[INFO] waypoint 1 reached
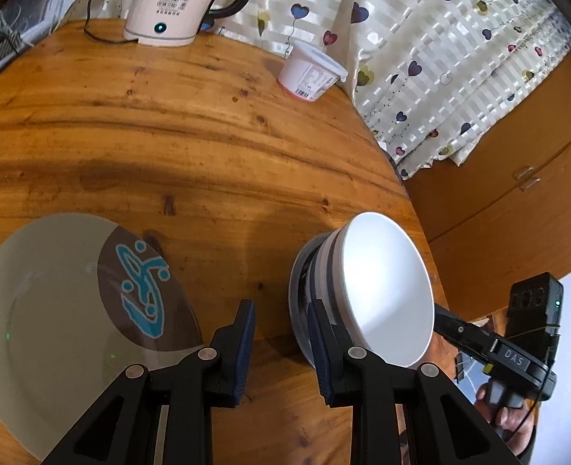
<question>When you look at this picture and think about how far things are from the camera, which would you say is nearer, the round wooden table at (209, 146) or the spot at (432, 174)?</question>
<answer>round wooden table at (209, 146)</answer>
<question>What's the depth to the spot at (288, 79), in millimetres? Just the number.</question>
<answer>374</answer>
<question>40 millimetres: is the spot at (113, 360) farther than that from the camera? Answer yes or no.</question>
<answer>yes</answer>
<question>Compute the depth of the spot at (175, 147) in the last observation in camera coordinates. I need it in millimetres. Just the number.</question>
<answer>201</answer>
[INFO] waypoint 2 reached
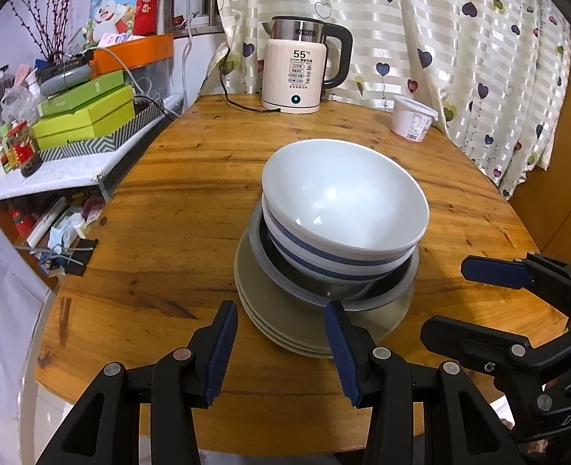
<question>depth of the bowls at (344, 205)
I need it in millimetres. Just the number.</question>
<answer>189</answer>
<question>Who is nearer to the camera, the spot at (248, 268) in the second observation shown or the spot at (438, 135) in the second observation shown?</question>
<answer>spot at (248, 268) in the second observation shown</answer>
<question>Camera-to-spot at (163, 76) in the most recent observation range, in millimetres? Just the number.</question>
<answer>555</answer>
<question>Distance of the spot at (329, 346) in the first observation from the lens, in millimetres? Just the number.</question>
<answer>81</answer>
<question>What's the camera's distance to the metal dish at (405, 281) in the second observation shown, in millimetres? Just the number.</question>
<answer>144</answer>
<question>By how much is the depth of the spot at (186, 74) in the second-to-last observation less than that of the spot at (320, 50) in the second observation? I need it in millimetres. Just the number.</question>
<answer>153</answer>
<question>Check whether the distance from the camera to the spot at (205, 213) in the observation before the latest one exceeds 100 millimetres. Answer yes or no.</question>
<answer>yes</answer>
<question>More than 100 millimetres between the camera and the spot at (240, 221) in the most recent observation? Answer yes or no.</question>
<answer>yes</answer>
